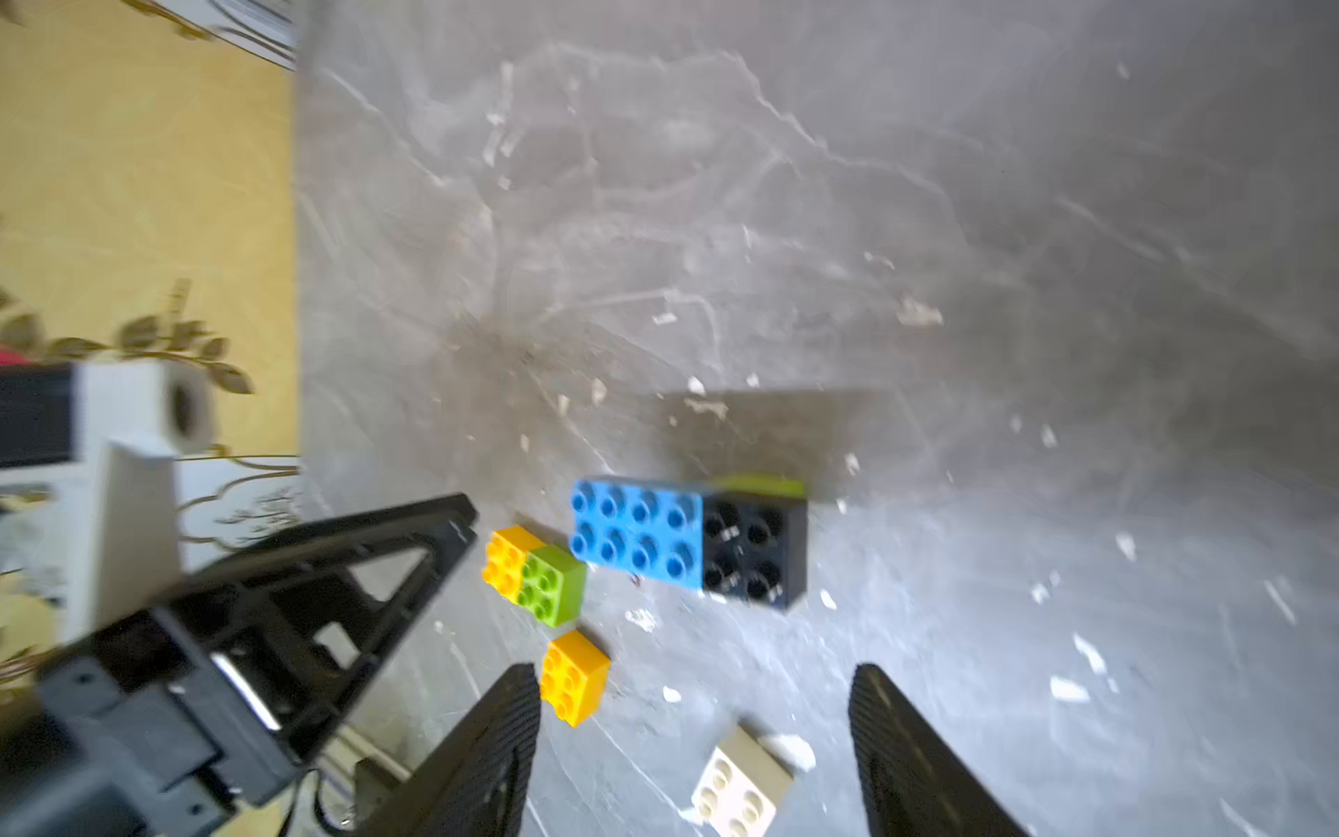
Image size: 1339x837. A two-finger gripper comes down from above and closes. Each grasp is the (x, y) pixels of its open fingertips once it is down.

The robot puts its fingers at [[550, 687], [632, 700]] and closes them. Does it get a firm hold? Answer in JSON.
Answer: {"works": true}

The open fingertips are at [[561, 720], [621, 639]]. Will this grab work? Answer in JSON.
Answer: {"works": true}

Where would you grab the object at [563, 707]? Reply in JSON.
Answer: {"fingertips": [[540, 640], [628, 716]]}

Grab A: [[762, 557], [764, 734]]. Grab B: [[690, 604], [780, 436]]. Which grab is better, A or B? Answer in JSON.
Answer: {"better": "B", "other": "finger_hits_object"}

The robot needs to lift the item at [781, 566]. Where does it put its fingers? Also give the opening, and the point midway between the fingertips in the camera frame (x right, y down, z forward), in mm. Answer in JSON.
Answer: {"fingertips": [[699, 438], [699, 603]], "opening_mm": 63, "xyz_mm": [6, 38, 193]}

